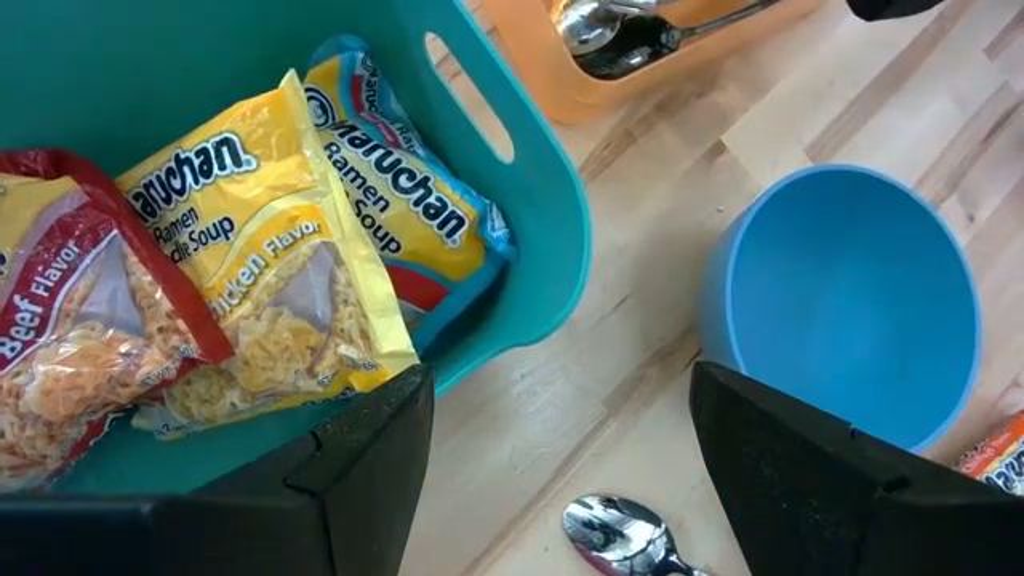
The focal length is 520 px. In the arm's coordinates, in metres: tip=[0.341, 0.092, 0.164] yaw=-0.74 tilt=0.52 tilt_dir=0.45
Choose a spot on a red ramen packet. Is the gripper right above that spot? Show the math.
Red ramen packet: at (994, 463)
Spot straight below the gripper: (469, 371)
Gap right in the image ≈ 0.316 m
Gap up in the image ≈ -0.058 m
Image right, in the arm's axes = (cos(yaw), sin(yaw)) = (cos(-0.74), sin(-0.74)) = (0.738, -0.674)
Image up, in the arm's axes = (-sin(yaw), cos(yaw)) = (0.674, 0.738)
Move = gap right * image right + gap up * image up = 0.316 * (0.738, -0.674) + (-0.058) * (0.674, 0.738) = (0.194, -0.256) m
Target = tip + move = (0.341, 0.092) + (0.194, -0.256) = (0.535, -0.164) m
Length of the move = sqrt(0.194^2 + (-0.256)^2) = 0.321 m
Lined up (within 0.02 m)? 0.321 >= 0.02, so no
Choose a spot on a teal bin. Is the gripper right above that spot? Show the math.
Teal bin: at (125, 69)
Spot straight below the gripper: (469, 371)
Gap right in the image ≈ -0.140 m
Gap up in the image ≈ 0.115 m
Image right, in the arm's axes = (cos(yaw), sin(yaw)) = (cos(-0.74), sin(-0.74)) = (0.738, -0.674)
Image up, in the arm's axes = (-sin(yaw), cos(yaw)) = (0.674, 0.738)
Move = gap right * image right + gap up * image up = -0.140 * (0.738, -0.674) + 0.115 * (0.674, 0.738) = (-0.026, 0.179) m
Target = tip + move = (0.341, 0.092) + (-0.026, 0.179) = (0.315, 0.271) m
Length of the move = sqrt((-0.026)^2 + 0.179^2) = 0.181 m
Lined up (within 0.02 m)? 0.181 >= 0.02, so no
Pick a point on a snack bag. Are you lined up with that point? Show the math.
Snack bag: at (436, 226)
Spot straight below the gripper: (469, 371)
Gap right in the image ≈ -0.022 m
Gap up in the image ≈ 0.063 m
Image right, in the arm's axes = (cos(yaw), sin(yaw)) = (cos(-0.74), sin(-0.74)) = (0.738, -0.674)
Image up, in the arm's axes = (-sin(yaw), cos(yaw)) = (0.674, 0.738)
Move = gap right * image right + gap up * image up = -0.022 * (0.738, -0.674) + 0.063 * (0.674, 0.738) = (0.026, 0.061) m
Target = tip + move = (0.341, 0.092) + (0.026, 0.061) = (0.367, 0.153) m
Length of the move = sqrt(0.026^2 + 0.061^2) = 0.066 m
Lined up (within 0.02 m)? 0.066 >= 0.02, so no
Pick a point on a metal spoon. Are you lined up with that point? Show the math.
Metal spoon: at (620, 536)
Spot straight below the gripper: (469, 371)
Gap right in the image ≈ 0.084 m
Gap up in the image ≈ -0.092 m
Image right, in the arm's axes = (cos(yaw), sin(yaw)) = (cos(-0.74), sin(-0.74)) = (0.738, -0.674)
Image up, in the arm's axes = (-sin(yaw), cos(yaw)) = (0.674, 0.738)
Move = gap right * image right + gap up * image up = 0.084 * (0.738, -0.674) + (-0.092) * (0.674, 0.738) = (0.000, -0.125) m
Target = tip + move = (0.341, 0.092) + (0.000, -0.125) = (0.341, -0.033) m
Length of the move = sqrt(0.000^2 + (-0.125)^2) = 0.125 m
Lined up (within 0.02 m)? 0.125 >= 0.02, so no
